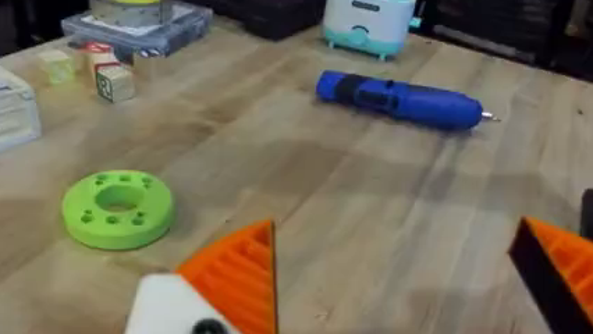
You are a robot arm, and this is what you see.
Judging from the image, the screwdriver at <401, 98> is about 20.8 centimetres long.
When the lime-green disc at <119, 209> and the screwdriver at <401, 98> are compared by camera distance, the farther is the screwdriver.
Measured in 3D, the distance from the screwdriver at <401, 98> to the lime-green disc at <119, 209> is 36.4 centimetres.
From the image, the width of the screwdriver at <401, 98> is estimated at 4.5 centimetres.
